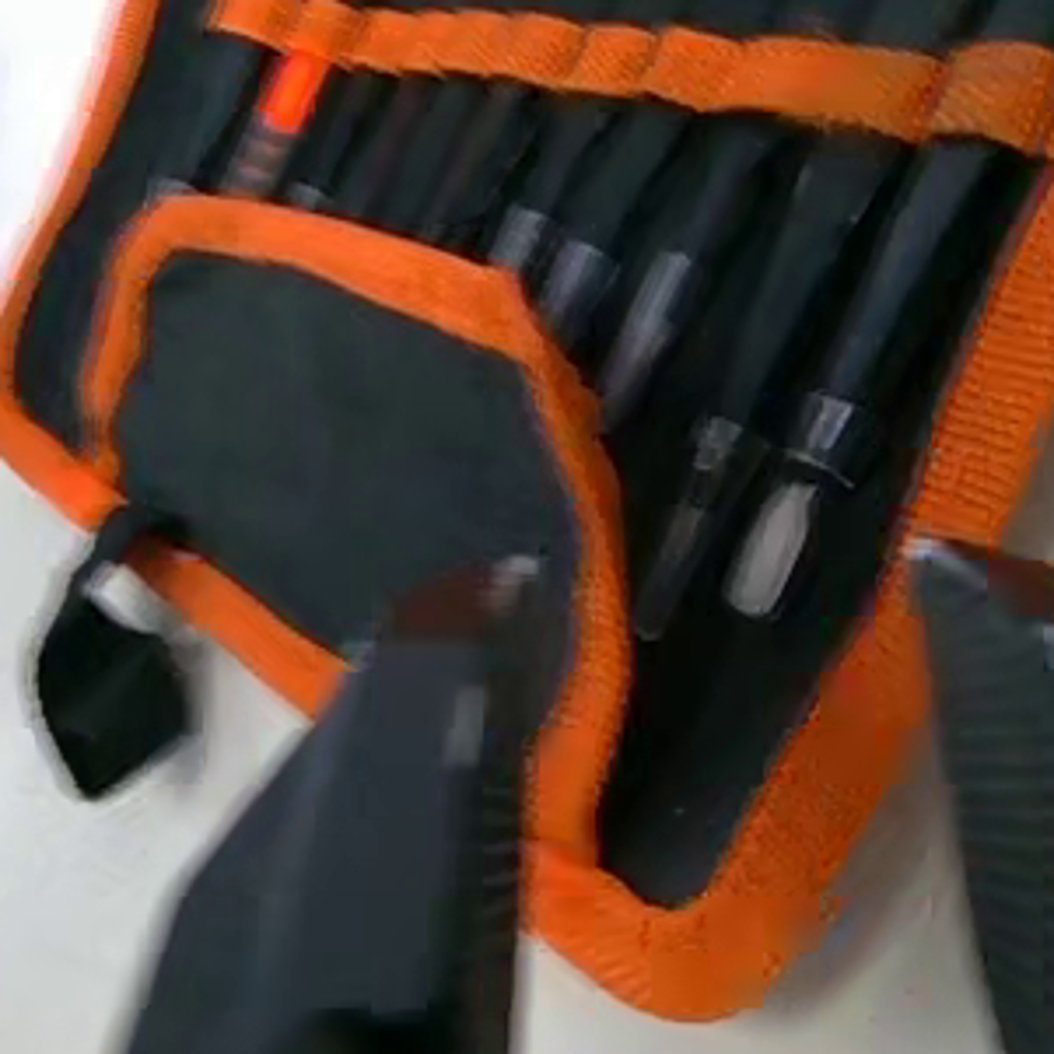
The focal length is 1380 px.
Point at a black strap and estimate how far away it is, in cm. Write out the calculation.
Position in the image: (110, 677)
Endpoints: (37, 664), (165, 644)
Size in the image = √((165 - 37)² + (664 - 644)²) = 130 px
Real size ≈ 1.8 cm
Distance from the camera = focal length · real size / size in the image = 1380 · 1.8 / 130 = 19.1 cm
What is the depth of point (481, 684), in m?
0.07
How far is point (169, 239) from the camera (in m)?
0.21
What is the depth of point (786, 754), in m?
0.12
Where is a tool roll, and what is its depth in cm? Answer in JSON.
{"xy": [632, 134], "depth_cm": 15.8}
